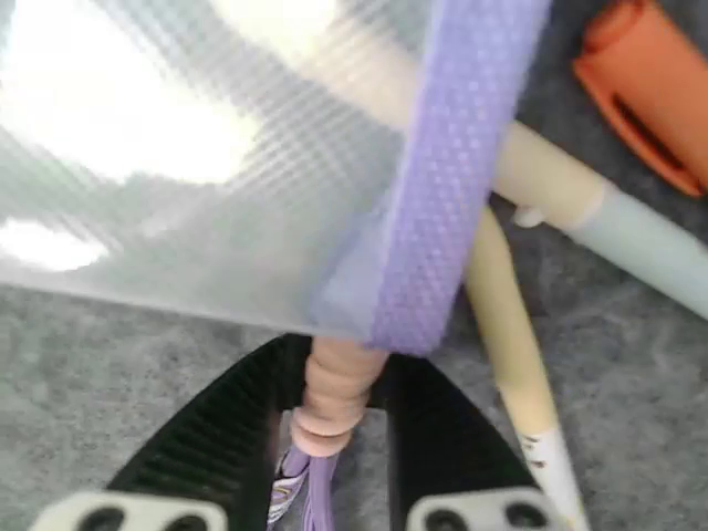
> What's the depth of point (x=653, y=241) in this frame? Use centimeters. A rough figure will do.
11 centimeters.
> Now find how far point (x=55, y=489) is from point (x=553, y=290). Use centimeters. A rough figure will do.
17 centimeters.
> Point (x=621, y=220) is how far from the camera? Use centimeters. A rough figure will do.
11 centimeters.
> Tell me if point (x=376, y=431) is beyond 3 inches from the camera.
Yep.
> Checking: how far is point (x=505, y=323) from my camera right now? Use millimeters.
120 millimeters.
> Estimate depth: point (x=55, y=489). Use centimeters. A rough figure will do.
17 centimeters.
